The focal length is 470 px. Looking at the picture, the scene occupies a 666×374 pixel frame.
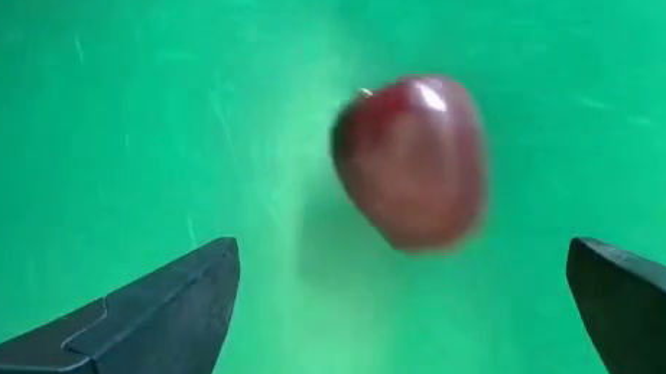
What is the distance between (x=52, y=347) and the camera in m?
0.06

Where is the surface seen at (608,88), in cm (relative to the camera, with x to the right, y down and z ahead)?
(13.0, -4.6, 21.0)

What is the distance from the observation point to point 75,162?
254 mm

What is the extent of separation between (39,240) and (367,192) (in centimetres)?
18.4

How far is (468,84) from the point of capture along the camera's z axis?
220 millimetres

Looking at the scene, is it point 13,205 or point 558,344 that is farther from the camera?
point 13,205

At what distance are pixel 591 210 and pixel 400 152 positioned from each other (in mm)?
107

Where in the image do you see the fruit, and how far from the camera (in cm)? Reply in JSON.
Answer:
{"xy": [412, 159], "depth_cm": 17.7}

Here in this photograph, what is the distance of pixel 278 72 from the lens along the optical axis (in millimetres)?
234

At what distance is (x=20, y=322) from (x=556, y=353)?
0.28 m

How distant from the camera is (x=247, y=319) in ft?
0.80

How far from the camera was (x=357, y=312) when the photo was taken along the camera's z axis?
23.4 centimetres

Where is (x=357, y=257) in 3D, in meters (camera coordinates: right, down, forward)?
(0.013, 0.035, 0.232)

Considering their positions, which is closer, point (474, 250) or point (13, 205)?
point (474, 250)

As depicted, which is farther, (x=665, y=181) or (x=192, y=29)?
(x=192, y=29)

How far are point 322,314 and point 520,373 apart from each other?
102 millimetres

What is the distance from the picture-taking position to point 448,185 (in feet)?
0.59

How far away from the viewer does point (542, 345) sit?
8.66 inches
